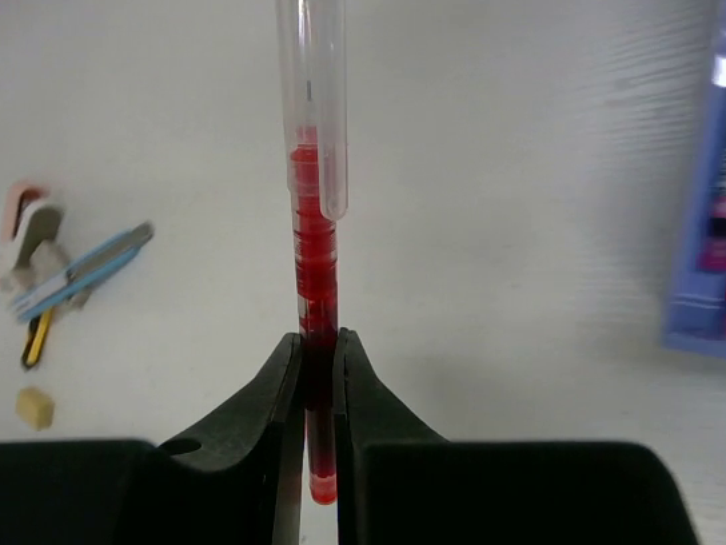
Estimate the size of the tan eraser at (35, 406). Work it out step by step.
Actual span: about 3.5 cm
Edge pixels: (35, 388), (35, 429)
Apparent span = 429 - 388 = 41 px
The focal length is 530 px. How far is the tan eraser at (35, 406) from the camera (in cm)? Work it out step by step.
Depth = focal length * actual span / apparent span = 530 * 3.5 / 41 = 45.2 cm
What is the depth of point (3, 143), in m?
0.438
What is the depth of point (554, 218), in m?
0.221
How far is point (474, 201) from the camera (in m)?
0.238
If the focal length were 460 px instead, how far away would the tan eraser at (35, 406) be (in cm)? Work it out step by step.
Depth = focal length * actual span / apparent span = 460 * 3.5 / 41 = 39.3 cm
